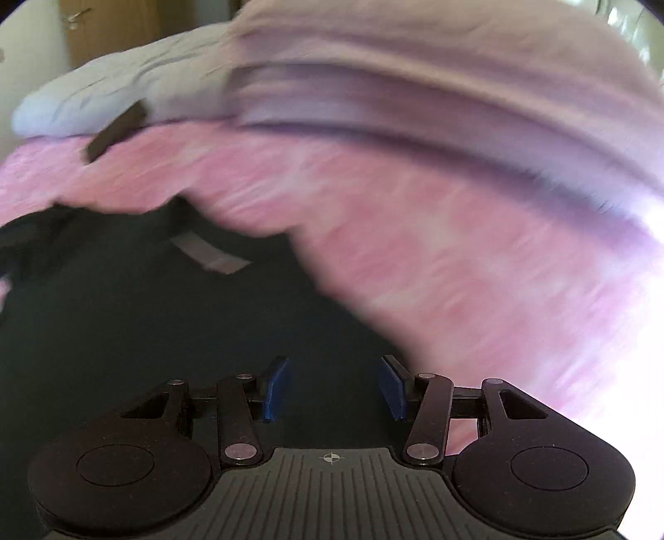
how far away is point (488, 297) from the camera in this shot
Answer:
25.8cm.
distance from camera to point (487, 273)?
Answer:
27.1cm.
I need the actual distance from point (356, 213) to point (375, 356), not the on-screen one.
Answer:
14.8cm.
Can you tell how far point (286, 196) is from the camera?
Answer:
32.5cm.
